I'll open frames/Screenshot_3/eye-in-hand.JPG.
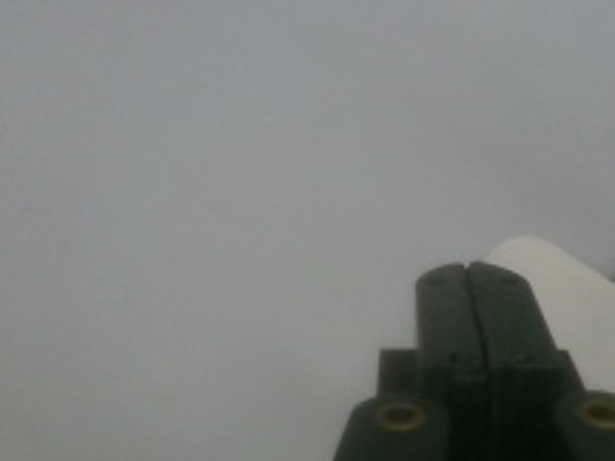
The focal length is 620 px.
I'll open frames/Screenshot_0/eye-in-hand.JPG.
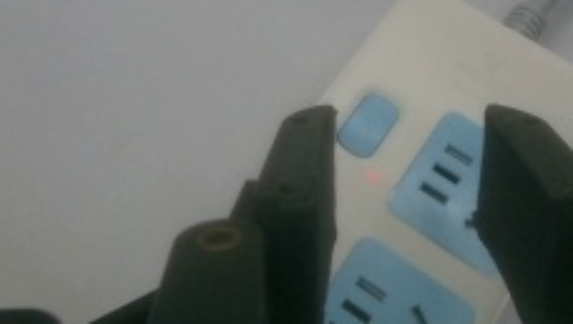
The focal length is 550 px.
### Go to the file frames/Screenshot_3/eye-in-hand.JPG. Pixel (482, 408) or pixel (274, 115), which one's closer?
pixel (482, 408)

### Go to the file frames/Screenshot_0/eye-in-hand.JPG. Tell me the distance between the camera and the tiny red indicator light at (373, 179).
approximately 14.4 cm

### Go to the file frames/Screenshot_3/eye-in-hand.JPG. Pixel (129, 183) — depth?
approximately 21.5 cm

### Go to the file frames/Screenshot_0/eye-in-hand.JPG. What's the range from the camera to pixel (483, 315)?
approximately 13.1 cm

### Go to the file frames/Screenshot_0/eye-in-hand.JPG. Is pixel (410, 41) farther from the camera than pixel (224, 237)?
yes

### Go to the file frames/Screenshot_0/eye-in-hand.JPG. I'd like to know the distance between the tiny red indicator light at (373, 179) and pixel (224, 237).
approximately 7.7 cm

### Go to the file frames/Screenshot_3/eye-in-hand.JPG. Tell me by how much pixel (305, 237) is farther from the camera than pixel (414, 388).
approximately 11.4 cm

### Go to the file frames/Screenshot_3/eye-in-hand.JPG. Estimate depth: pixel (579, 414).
approximately 6.7 cm

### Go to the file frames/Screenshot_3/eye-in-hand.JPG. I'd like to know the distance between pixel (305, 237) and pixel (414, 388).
approximately 11.7 cm

